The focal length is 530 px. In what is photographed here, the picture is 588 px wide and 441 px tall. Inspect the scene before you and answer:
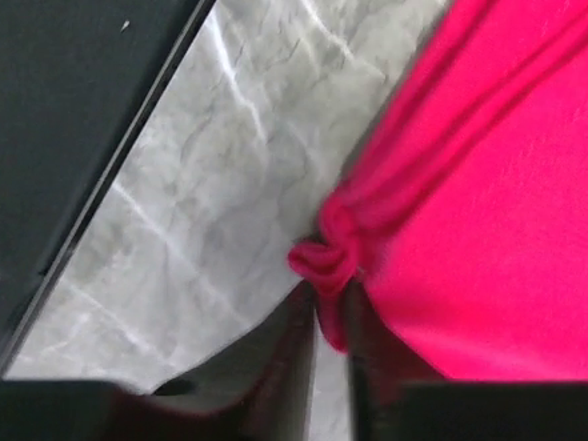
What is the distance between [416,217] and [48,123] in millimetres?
96

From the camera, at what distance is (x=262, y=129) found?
0.437ft

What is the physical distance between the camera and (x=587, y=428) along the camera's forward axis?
0.030 m

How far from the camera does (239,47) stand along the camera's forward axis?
4.85 inches

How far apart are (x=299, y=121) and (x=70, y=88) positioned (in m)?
0.056

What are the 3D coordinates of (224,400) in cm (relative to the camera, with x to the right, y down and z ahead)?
(-0.9, 2.3, 6.9)

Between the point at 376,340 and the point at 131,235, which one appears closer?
the point at 376,340

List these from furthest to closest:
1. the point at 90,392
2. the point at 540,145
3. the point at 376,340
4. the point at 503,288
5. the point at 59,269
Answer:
the point at 59,269
the point at 503,288
the point at 540,145
the point at 376,340
the point at 90,392

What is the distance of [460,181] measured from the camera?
12.8 cm

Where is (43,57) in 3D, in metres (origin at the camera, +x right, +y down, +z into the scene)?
(-0.058, -0.038, 0.129)

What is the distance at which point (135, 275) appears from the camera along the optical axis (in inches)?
6.43

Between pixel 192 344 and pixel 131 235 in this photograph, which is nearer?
pixel 131 235

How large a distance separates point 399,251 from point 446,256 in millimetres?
13

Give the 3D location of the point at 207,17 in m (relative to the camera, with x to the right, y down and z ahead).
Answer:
(-0.019, -0.046, 0.121)

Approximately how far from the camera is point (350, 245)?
0.144 meters

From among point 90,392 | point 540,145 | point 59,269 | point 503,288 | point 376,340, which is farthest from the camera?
point 59,269

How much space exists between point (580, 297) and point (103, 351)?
0.502 ft

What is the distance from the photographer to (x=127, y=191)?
148mm

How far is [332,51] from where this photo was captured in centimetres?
12.1

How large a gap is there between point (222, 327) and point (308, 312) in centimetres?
3.5

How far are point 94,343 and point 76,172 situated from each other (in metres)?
0.065

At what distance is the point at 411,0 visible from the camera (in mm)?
113

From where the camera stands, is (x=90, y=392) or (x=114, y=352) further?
(x=114, y=352)
